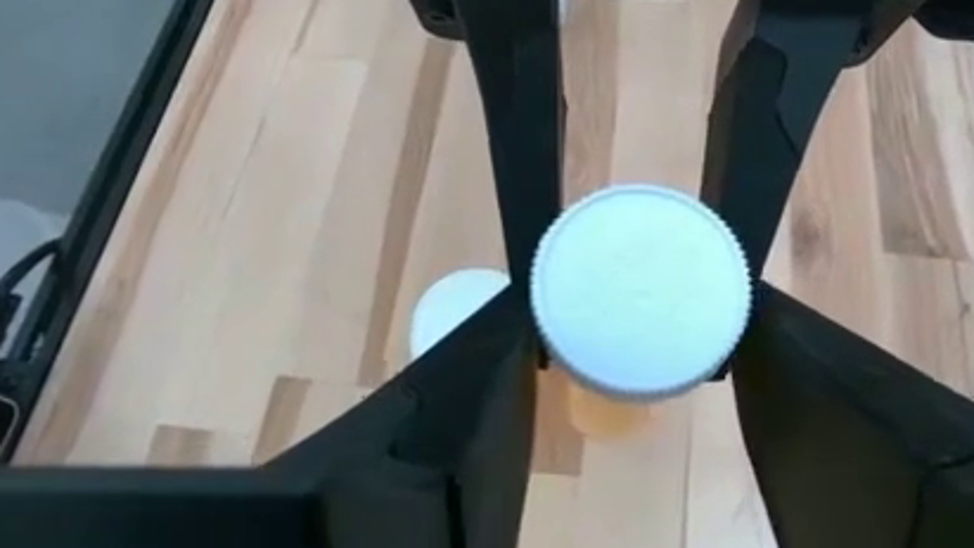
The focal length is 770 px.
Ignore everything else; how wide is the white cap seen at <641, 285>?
2.6 cm
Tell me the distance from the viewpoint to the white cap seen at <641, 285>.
9.1 cm
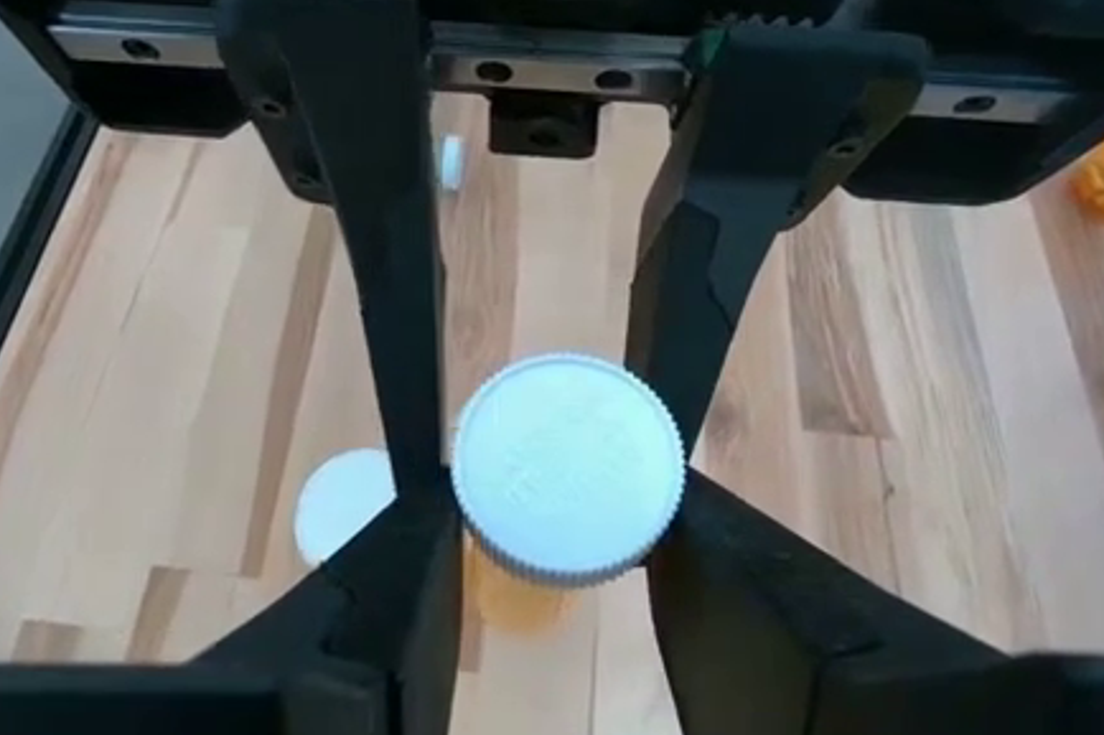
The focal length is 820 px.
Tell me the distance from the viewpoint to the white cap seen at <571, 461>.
9.1 cm
